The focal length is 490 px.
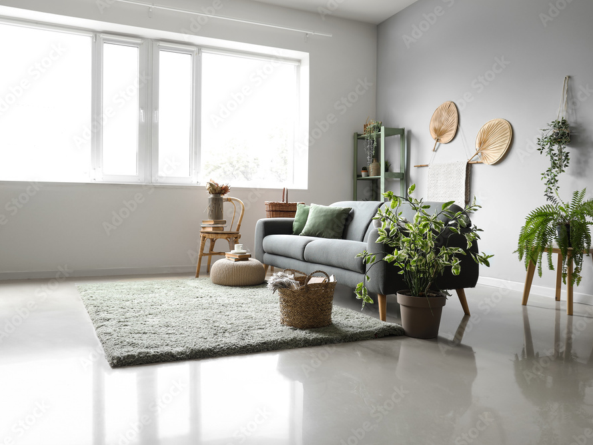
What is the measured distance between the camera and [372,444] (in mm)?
1511

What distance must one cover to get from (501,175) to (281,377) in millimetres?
3488

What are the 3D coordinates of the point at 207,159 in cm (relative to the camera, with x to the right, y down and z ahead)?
(-108, -77, 589)

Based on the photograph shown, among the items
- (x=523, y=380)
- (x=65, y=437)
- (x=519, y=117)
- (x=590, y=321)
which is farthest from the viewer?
(x=519, y=117)

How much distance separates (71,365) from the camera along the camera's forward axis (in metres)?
2.19

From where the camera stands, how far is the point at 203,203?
5696 millimetres

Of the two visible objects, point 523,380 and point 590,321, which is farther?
point 590,321

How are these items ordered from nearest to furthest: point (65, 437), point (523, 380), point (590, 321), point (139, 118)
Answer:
point (65, 437) → point (523, 380) → point (590, 321) → point (139, 118)

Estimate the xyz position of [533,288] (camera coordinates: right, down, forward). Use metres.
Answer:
(2.09, 0.58, 4.36)

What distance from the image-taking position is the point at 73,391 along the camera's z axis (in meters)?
1.89

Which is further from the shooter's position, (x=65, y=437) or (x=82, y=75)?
(x=82, y=75)

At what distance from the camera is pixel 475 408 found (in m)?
1.80

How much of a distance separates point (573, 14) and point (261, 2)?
3350 mm

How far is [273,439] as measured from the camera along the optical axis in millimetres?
1537

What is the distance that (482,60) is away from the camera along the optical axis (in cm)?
494

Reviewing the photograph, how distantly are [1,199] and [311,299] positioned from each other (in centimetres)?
369

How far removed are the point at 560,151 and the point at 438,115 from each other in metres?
1.64

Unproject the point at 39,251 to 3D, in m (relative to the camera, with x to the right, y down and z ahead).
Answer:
(-2.63, 0.29, 4.95)

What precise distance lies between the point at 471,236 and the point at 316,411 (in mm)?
1412

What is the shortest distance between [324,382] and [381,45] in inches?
216

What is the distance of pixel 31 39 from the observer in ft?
16.9

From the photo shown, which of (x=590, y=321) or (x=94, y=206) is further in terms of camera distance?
(x=94, y=206)

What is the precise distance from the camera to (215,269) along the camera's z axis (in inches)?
176
